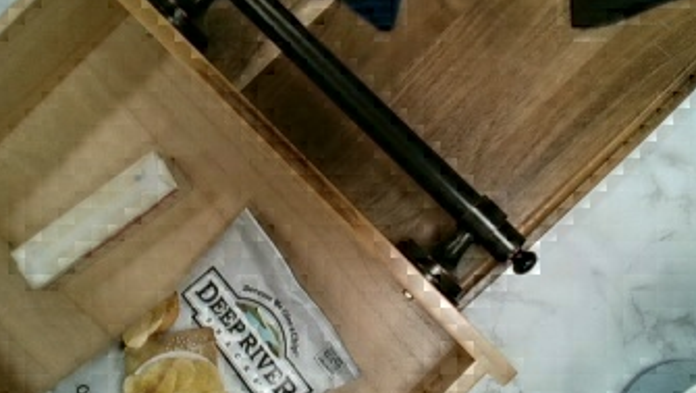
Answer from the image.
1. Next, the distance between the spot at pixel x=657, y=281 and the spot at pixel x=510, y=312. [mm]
101 mm
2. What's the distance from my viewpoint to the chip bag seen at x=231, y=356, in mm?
406 mm
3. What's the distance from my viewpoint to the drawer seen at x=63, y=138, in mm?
459 mm
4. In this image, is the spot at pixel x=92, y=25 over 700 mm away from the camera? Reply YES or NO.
NO
